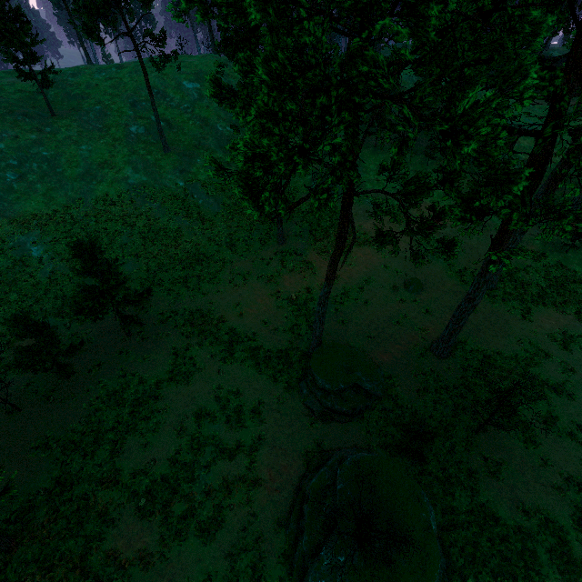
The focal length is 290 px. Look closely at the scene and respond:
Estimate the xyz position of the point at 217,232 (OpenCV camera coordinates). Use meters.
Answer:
(-8.06, -6.46, 32.03)

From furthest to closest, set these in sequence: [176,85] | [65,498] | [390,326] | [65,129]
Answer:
[176,85], [65,129], [390,326], [65,498]

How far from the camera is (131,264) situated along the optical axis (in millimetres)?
28641

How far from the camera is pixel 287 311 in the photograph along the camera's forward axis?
25.4 metres

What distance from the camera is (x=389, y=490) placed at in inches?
531

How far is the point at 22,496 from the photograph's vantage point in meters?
15.1

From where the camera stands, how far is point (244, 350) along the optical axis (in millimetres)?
22766

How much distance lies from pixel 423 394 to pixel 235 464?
42.8 ft

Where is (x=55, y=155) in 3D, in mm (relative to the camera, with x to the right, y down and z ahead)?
(-27264, -15662, 33750)

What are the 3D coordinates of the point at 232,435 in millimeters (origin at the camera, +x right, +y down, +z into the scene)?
(-3688, 9063, 18297)

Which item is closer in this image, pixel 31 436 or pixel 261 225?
pixel 31 436

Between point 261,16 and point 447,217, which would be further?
point 447,217

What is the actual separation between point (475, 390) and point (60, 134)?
51089 mm

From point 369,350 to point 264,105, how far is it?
19.3 meters

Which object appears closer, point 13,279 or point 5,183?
point 13,279

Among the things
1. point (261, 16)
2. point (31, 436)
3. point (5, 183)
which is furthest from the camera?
point (5, 183)

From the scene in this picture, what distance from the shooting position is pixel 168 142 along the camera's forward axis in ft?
129

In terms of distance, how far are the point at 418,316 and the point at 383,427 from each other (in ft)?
34.2

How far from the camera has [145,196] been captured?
33.7m

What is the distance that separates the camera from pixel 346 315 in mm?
25328

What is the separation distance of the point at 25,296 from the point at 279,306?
21645 mm

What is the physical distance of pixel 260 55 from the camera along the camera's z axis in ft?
25.2

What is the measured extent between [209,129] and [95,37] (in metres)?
15.0
